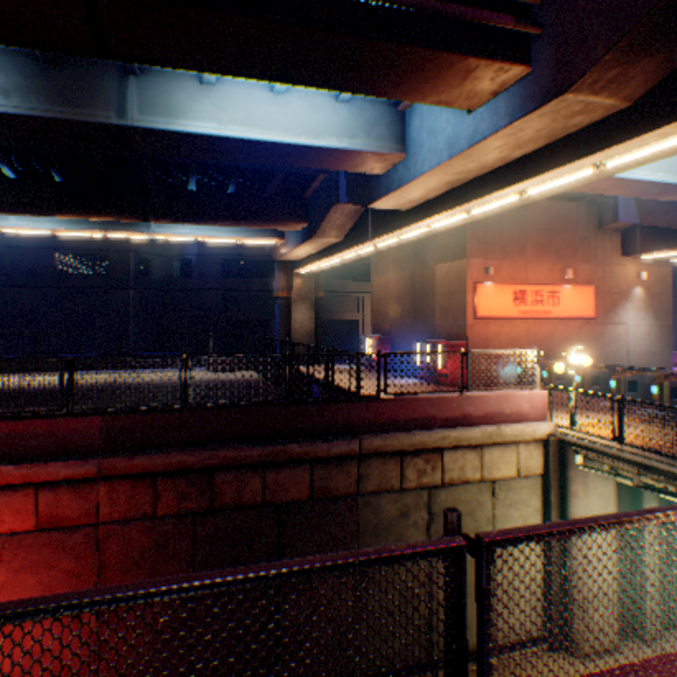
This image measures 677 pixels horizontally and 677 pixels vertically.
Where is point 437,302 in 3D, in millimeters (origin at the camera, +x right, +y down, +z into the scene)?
(5000, -1901, 26455)

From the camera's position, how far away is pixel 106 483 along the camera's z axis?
11989mm

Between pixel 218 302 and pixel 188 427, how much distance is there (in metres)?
33.0

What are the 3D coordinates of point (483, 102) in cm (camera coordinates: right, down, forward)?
(309, -502, 1080)

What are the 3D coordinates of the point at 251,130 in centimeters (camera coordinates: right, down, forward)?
(-222, -533, 1311)

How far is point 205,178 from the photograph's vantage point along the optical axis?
2283 centimetres

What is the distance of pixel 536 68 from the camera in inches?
357

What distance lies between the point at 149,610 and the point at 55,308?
34.5 metres

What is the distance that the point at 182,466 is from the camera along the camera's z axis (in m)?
12.3

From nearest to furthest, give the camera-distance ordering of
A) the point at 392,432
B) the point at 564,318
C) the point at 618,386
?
the point at 392,432
the point at 618,386
the point at 564,318

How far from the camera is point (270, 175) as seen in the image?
22614mm

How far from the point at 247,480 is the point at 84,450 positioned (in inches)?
146

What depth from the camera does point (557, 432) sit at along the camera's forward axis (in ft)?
49.7

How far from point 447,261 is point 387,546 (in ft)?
79.0

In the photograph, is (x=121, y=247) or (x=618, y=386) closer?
(x=618, y=386)

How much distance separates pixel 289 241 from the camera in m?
29.0

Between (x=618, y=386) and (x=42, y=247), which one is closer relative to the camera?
(x=618, y=386)

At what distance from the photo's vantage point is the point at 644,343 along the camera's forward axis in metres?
27.0

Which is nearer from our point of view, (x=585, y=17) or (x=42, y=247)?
(x=585, y=17)

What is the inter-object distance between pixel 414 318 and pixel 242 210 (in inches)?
435

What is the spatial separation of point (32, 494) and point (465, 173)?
1248 centimetres

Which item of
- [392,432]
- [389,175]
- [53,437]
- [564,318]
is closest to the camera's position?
[53,437]

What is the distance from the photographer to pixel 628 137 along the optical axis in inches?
354
